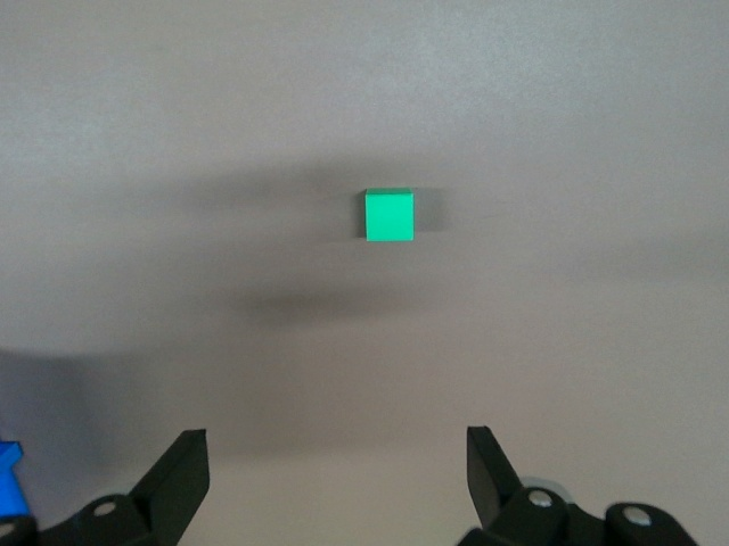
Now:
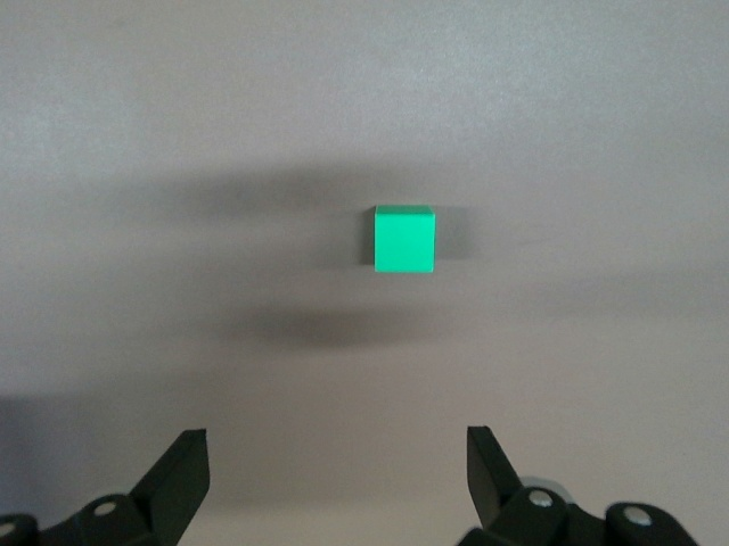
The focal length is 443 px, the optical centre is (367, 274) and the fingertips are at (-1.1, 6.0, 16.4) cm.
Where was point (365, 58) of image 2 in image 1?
[355, 70]
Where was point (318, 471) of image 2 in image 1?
[325, 421]
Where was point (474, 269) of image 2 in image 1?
[450, 238]
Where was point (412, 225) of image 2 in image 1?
[395, 203]
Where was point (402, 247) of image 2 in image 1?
[388, 221]
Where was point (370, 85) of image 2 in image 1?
[360, 92]
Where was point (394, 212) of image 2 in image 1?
[381, 193]
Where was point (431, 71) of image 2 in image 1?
[407, 79]
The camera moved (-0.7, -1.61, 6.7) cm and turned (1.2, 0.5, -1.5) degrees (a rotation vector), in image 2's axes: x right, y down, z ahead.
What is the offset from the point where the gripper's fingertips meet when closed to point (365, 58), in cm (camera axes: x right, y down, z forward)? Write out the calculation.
In image 1: (355, 70)
Lens distortion: small
With the camera's turn undone = (355, 70) rotated by (-1.2, -0.5, 1.5) degrees = (356, 81)
Parallax in y = 81 - 58 = 23 px
Pixels from centre = 81 - 274 = -193 px
Depth = (focal length * move down - pixels from centre * move ahead) / parallax = (443 * (-1.61) - (-193) * 6.7) / 23 = (-713.23 - (-1293.1)) / 23 = 579.87 / 23 = 25.2 cm
Right of the camera ~ -0.1 cm
Down from the camera ~ -12.4 cm
From the fingertips = (right, down, depth) - fingertips = (-0.1, -12.4, 25.2) - (-1.1, 6.0, 16.4) = (1.0, -18.4, 8.8) cm
Between the fingers? no
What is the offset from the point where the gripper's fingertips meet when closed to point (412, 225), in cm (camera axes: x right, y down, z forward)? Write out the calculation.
In image 1: (395, 203)
Lens distortion: small
With the camera's turn undone = (395, 203) rotated by (-1.2, -0.5, 1.5) degrees = (393, 213)
Parallax in x = 393 - 412 = -19 px
Pixels from centre = 393 - 367 = 26 px
Depth = (focal length * move right - pixels from centre * move ahead) / parallax = (443 * (-0.7) - 26 * 6.7) / (-19) = (-310.1 - 174.2) / (-19) = -484.3 / (-19) = 25.5 cm
Right of the camera = (x - centre x) * depth / focal length = (412 - 367) * 25.5 / 443 = 2.6 cm
Down from the camera = (y - centre y) * depth / focal length = (225 - 274) * 25.5 / 443 = -2.8 cm
From the fingertips = (right, down, depth) - fingertips = (2.6, -2.8, 25.5) - (-1.1, 6.0, 16.4) = (3.7, -8.8, 9.1) cm
Between the fingers? no
